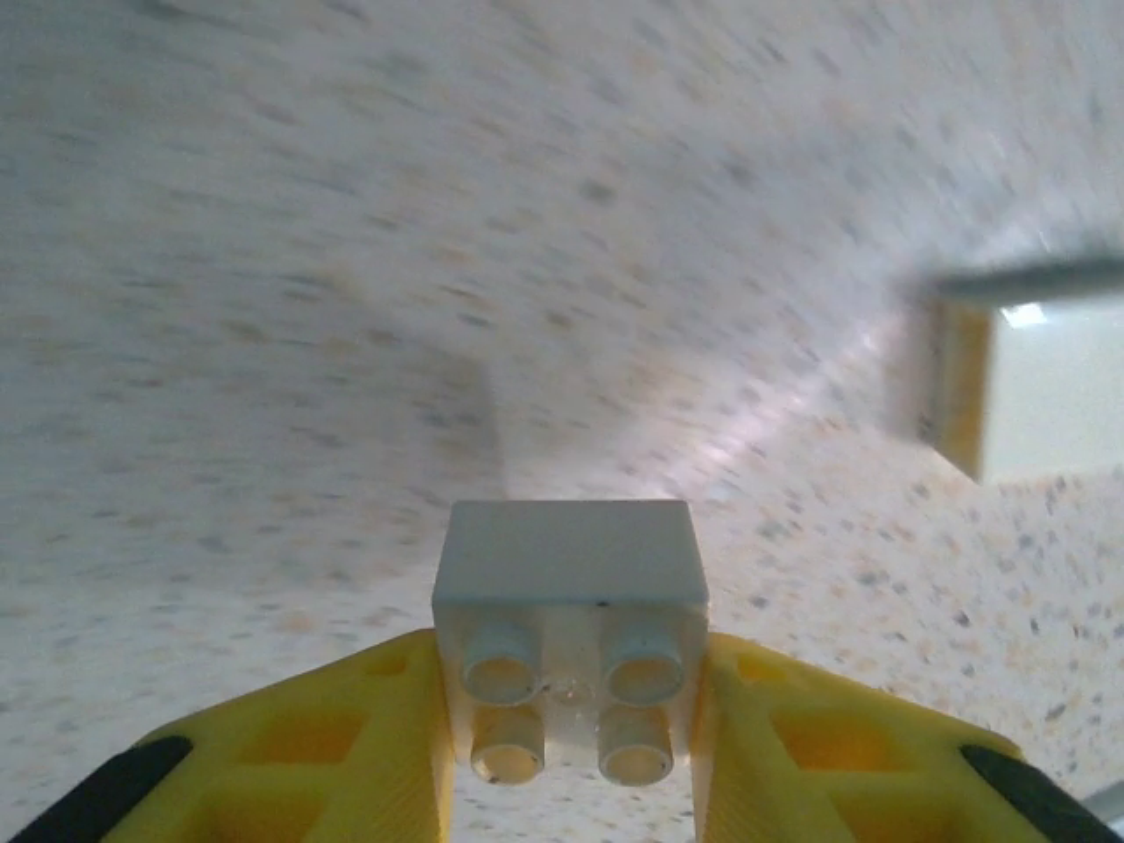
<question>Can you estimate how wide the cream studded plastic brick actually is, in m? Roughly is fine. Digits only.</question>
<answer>0.03</answer>
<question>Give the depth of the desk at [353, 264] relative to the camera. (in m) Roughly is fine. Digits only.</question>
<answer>0.12</answer>
